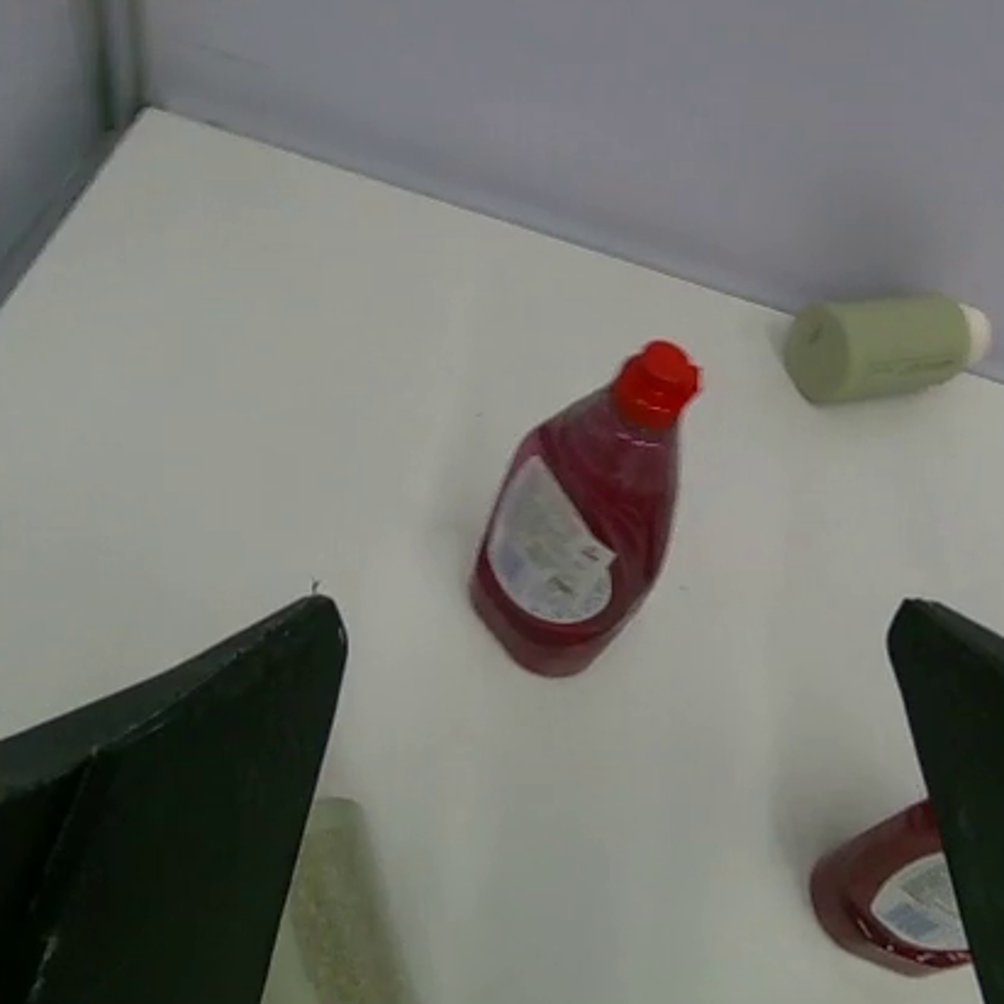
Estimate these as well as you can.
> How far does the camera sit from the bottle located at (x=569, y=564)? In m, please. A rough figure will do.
Roughly 0.42 meters
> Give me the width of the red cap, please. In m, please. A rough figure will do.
Roughly 0.03 meters
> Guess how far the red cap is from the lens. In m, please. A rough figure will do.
Roughly 0.36 meters
